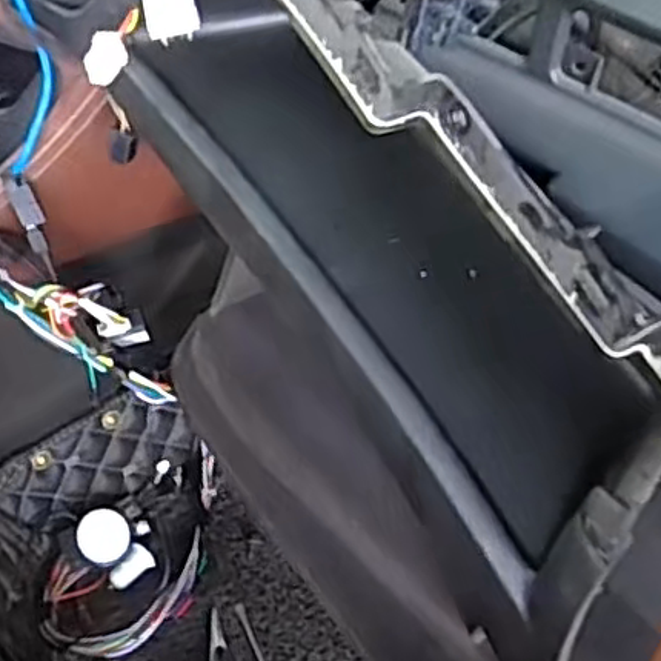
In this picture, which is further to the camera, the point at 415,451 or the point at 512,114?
the point at 512,114

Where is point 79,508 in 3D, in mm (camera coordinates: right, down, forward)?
(-240, 169, 848)

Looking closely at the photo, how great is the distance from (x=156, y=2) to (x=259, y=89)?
6.9 cm

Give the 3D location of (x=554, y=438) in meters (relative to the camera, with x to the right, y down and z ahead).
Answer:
(0.090, 0.045, 0.382)

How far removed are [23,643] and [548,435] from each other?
535 millimetres

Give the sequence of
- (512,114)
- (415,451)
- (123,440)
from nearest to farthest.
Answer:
(415,451) → (512,114) → (123,440)

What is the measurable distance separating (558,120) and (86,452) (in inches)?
21.98

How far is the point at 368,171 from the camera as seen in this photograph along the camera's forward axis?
430 mm

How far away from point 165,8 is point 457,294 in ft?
0.581

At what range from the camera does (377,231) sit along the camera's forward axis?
0.415 m

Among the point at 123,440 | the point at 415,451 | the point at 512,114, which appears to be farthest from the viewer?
the point at 123,440

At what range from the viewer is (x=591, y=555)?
0.312 meters

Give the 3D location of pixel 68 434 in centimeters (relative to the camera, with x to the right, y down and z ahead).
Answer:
(-24.3, 9.6, 82.4)

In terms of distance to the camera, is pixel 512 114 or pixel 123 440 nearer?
pixel 512 114

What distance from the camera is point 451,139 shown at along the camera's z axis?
1.147ft

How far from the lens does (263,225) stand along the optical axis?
403mm

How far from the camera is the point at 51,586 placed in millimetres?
810

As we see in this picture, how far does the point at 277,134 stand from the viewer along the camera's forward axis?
43.2cm

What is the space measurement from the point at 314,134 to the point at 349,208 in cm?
4.5

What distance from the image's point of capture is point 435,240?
0.410 m

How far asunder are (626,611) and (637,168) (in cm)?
31.4

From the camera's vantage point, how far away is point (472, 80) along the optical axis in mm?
464
